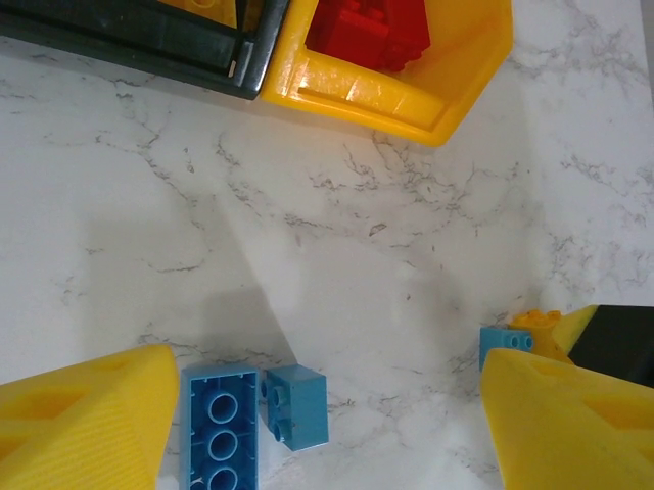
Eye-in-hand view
(1) Taking the yellow open-topped plastic bin at x=429, y=102 as the starting point, is the small blue plastic brick at x=296, y=406 up or down in the frame?
Solution: Down
(2) Along the camera's axes, how far is it from the small blue plastic brick at x=296, y=406 to the long blue studded plastic brick at x=220, y=434 in each of left/right, up/down and forward/back?
Solution: Left 3.5 cm, down 1.2 cm and back 0.3 cm
(3) Toward the long blue studded plastic brick at x=220, y=434: must the yellow open-topped plastic bin at x=429, y=102 shift left or right in the frame?
Solution: Left
